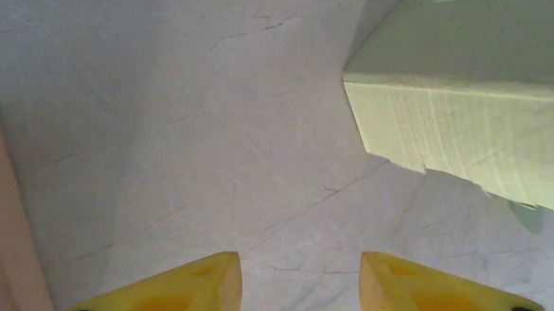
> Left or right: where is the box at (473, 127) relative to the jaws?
right
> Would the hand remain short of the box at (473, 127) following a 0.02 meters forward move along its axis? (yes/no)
yes
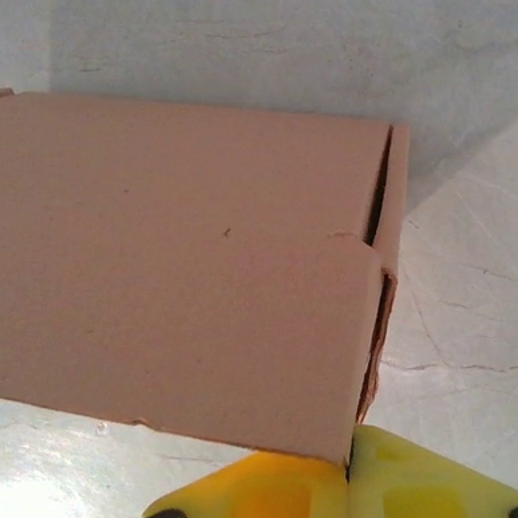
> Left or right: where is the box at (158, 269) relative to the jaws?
left
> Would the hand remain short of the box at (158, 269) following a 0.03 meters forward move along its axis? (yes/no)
no
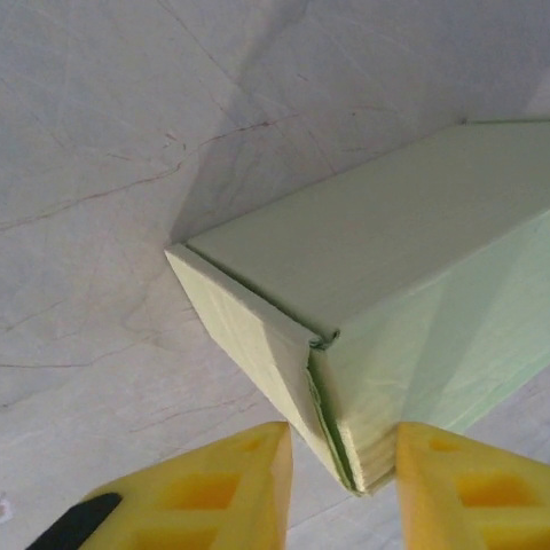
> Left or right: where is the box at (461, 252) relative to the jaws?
right
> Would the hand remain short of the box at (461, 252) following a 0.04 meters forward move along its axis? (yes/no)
no
